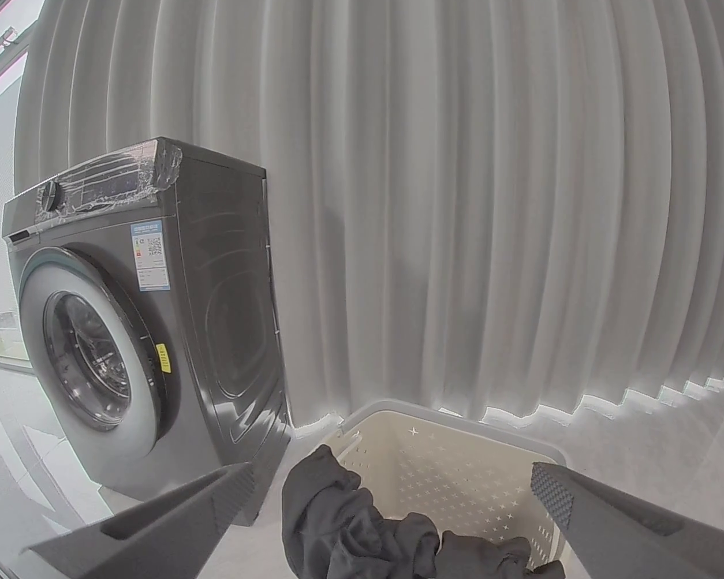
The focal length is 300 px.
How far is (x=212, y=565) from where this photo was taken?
0.478 meters

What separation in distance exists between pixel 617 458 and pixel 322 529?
96.2 cm

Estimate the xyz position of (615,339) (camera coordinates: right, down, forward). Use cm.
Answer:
(92.5, 16.9, 86.6)

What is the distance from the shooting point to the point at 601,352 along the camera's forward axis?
34.93 inches

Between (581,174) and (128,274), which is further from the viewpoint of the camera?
(581,174)

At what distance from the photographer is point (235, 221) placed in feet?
2.101

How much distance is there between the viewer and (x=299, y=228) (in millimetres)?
859

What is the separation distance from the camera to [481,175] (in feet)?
2.552

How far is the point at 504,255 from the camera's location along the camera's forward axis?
0.792m

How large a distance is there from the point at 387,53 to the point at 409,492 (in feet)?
3.800

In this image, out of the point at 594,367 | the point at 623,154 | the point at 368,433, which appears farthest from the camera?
the point at 594,367

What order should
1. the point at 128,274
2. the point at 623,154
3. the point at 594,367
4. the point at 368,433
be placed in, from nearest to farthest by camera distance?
1. the point at 128,274
2. the point at 368,433
3. the point at 623,154
4. the point at 594,367

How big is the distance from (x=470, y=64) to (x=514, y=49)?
5.46 inches

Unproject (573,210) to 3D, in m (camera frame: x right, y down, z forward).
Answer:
(0.627, -0.250, 0.764)

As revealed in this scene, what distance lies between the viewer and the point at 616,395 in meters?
0.882

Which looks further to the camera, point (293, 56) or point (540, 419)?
point (540, 419)

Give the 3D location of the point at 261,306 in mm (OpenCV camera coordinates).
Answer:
(-262, 41, 767)

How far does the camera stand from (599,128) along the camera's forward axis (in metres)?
0.692

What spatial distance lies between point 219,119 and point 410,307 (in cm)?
80.7

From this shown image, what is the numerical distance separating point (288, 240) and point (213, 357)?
41.0 cm

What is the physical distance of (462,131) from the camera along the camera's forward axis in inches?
30.37

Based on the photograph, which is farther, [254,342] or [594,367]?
[594,367]

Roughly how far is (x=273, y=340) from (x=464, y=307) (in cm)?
57.4
